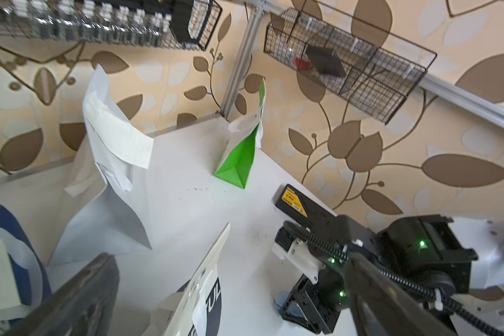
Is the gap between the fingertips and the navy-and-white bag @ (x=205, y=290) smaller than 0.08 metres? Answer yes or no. No
